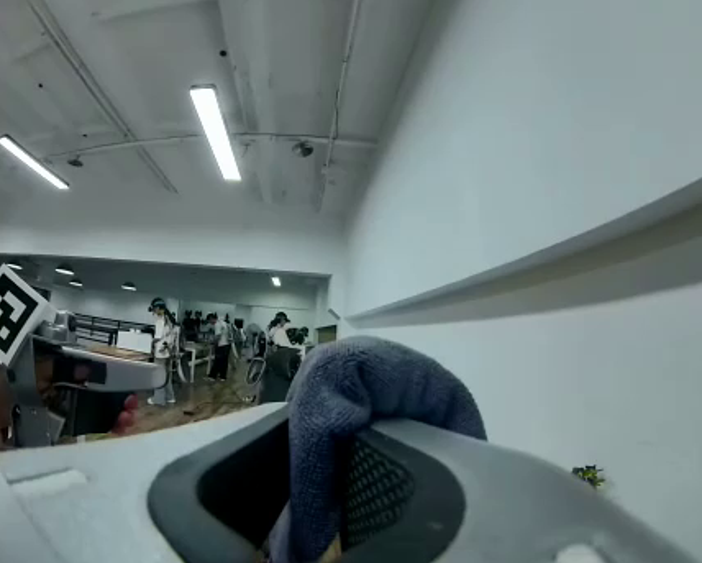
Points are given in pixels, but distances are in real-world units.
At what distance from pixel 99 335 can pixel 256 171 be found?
3.302m

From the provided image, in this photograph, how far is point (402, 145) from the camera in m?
1.639

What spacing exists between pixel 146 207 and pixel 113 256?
36.96 inches

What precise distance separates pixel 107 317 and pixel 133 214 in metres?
1.972

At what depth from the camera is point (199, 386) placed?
12.256 feet

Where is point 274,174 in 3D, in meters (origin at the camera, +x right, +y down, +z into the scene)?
(-0.938, -1.356, 2.903)

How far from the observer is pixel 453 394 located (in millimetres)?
97

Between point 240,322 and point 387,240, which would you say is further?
point 240,322

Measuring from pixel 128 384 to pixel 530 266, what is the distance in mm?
1037

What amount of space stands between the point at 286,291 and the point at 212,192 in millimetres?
1989

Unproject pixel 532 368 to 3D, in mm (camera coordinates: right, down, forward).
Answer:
(637, 296, 761)

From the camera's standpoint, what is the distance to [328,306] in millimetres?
3450

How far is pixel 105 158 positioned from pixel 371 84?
3.507 metres

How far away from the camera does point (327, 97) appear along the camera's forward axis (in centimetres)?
191.2

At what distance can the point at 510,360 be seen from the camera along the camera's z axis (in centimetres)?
86.1

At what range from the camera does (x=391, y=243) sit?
5.950ft

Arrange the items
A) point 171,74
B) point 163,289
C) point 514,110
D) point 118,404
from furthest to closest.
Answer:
1. point 163,289
2. point 171,74
3. point 514,110
4. point 118,404

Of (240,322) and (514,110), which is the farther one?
(240,322)

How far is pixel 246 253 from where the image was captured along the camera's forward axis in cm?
329.3

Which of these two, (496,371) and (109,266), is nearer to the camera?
(496,371)

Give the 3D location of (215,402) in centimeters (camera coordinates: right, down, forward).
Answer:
(-195.4, 180.7, 311.2)

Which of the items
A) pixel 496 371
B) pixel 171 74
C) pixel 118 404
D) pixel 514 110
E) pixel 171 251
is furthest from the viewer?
pixel 171 251

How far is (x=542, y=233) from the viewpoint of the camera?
60.8 cm
